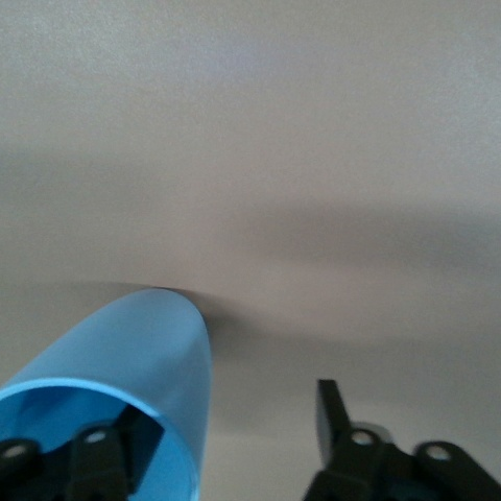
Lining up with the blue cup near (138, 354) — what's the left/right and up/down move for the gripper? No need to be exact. 35 millimeters left; 27 millimeters up.
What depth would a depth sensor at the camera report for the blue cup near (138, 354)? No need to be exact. 140 millimeters.
